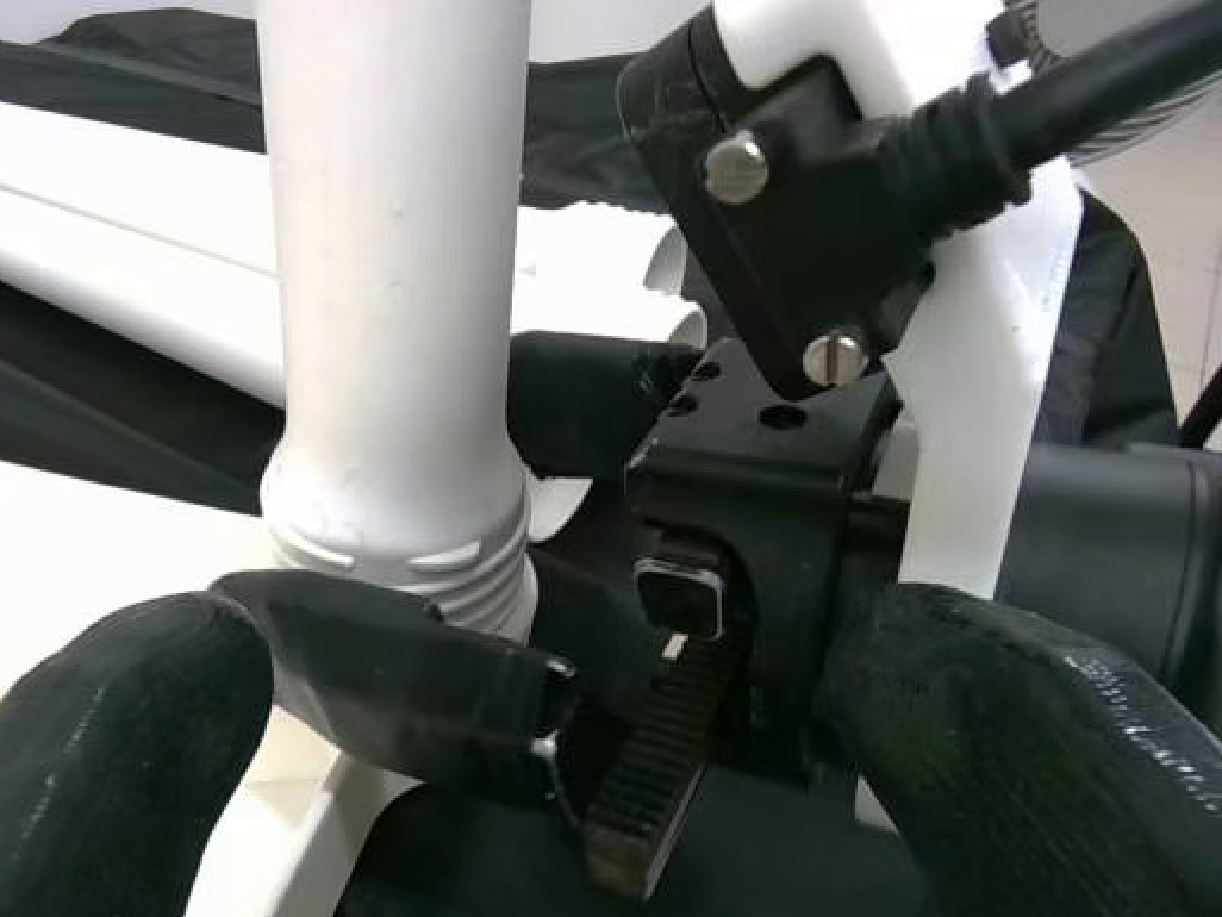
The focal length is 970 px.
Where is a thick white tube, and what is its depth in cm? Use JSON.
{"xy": [394, 101], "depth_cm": 12.9}
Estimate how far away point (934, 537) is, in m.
0.114
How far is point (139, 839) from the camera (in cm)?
6.7
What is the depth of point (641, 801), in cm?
12.3
